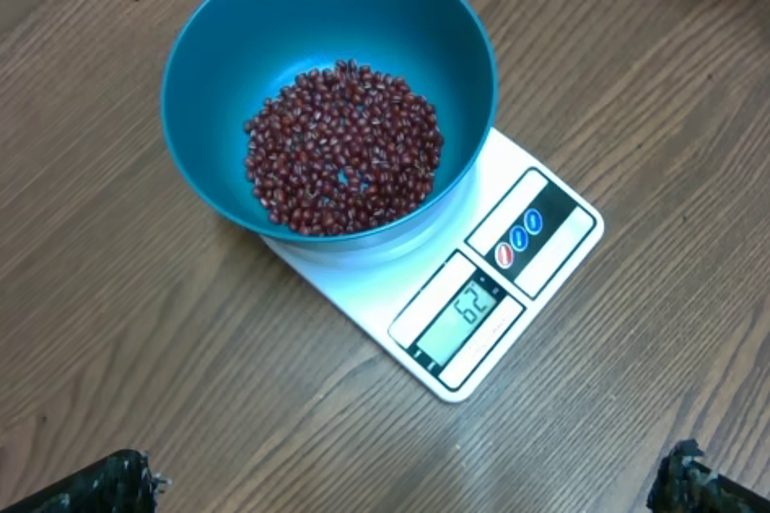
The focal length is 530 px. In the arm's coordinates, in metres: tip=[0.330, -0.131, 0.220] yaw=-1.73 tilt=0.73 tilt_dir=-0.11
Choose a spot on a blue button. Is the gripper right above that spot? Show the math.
Blue button: at (533, 219)
Going straight down, the gripper lands at: (425, 455)
Gap right in the picture ≈ 0.066 m
Gap up in the picture ≈ 0.141 m
Picture right, in the arm's axes = (cos(yaw), sin(yaw)) = (cos(-1.73), sin(-1.73)) = (-0.159, -0.987)
Picture up, in the arm's axes = (-sin(yaw), cos(yaw)) = (0.987, -0.159)
Move = gap right · picture right + gap up · picture up = 0.066 · (-0.159, -0.987) + 0.141 · (0.987, -0.159) = (0.129, -0.088) m
Target = tip + move = (0.330, -0.131) + (0.129, -0.088) = (0.459, -0.219) m
Length of the move = √(0.129² + (-0.088)²) = 0.156 m
Lined up (within 0.02 m)? 0.156 ≥ 0.02, so no
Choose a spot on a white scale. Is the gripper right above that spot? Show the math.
White scale: at (446, 290)
Going straight down, the gripper lands at: (425, 455)
Gap right in the picture ≈ 0.013 m
Gap up in the picture ≈ 0.095 m
Picture right, in the arm's axes = (cos(yaw), sin(yaw)) = (cos(-1.73), sin(-1.73)) = (-0.159, -0.987)
Picture up, in the arm's axes = (-sin(yaw), cos(yaw)) = (0.987, -0.159)
Move = gap right · picture right + gap up · picture up = 0.013 · (-0.159, -0.987) + 0.095 · (0.987, -0.159) = (0.092, -0.028) m
Target = tip + move = (0.330, -0.131) + (0.092, -0.028) = (0.422, -0.159) m
Length of the move = √(0.092² + (-0.028)²) = 0.096 m
Lined up (within 0.02 m)? 0.096 ≥ 0.02, so no
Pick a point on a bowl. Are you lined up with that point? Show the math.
Bowl: at (251, 43)
Going straight down, the gripper lands at: (425, 455)
Gap right in the picture ≈ -0.099 m
Gap up in the picture ≈ 0.227 m
Picture right, in the arm's axes = (cos(yaw), sin(yaw)) = (cos(-1.73), sin(-1.73)) = (-0.159, -0.987)
Picture up, in the arm's axes = (-sin(yaw), cos(yaw)) = (0.987, -0.159)
Move = gap right · picture right + gap up · picture up = -0.099 · (-0.159, -0.987) + 0.227 · (0.987, -0.159) = (0.240, 0.062) m
Target = tip + move = (0.330, -0.131) + (0.240, 0.062) = (0.570, -0.069) m
Length of the move = √(0.240² + 0.062²) = 0.248 m
Lined up (within 0.02 m)? 0.248 ≥ 0.02, so no
